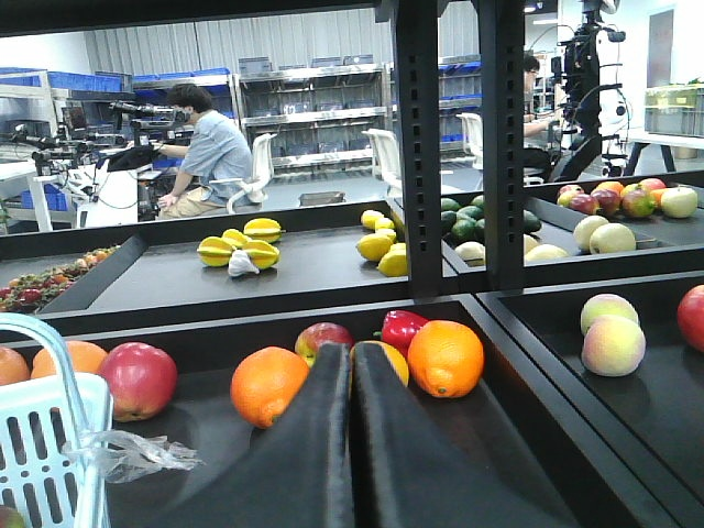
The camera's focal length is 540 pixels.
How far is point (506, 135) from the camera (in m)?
0.792
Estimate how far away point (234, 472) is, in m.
0.071
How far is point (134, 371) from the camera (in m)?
0.661
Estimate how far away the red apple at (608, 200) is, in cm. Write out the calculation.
True span ≈ 7.2 cm
Edges: (601, 188), (615, 212)
Span in pixels = sqrt((615 - 601)^2 + (212 - 188)^2) = 28 px
Depth = focal length * true span / span in pixels = 540 * 7.2 / 28 = 138.9 cm
